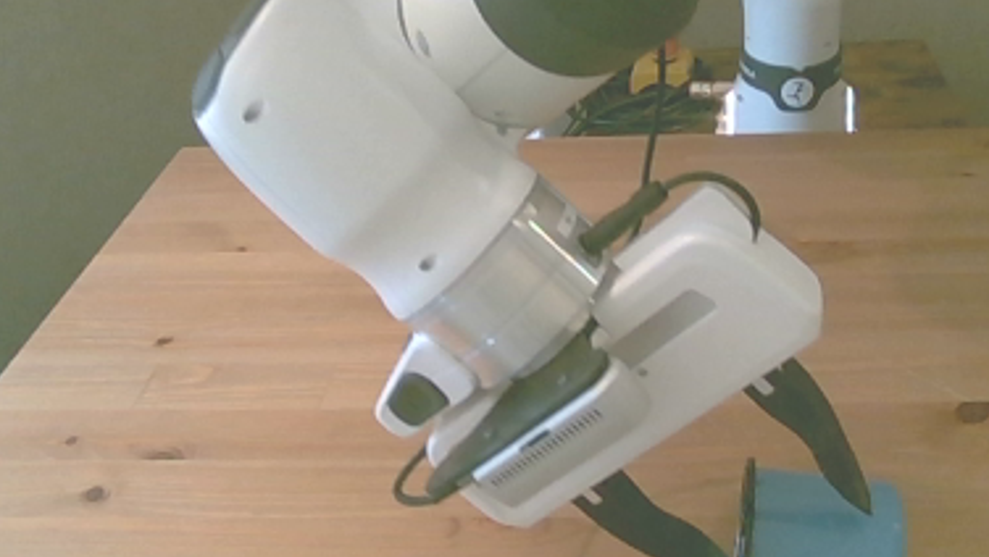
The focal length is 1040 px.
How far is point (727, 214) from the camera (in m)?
0.42
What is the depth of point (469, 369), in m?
0.43
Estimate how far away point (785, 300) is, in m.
0.42
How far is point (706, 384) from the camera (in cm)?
44.8
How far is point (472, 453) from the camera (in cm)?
48.5
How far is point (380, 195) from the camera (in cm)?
39.4
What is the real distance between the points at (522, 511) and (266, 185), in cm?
20.3
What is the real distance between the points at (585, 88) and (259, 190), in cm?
14.0
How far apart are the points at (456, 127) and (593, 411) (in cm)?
14.2
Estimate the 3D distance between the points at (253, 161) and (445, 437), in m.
0.15
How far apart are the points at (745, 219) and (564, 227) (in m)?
0.07
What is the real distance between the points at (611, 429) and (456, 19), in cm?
19.2
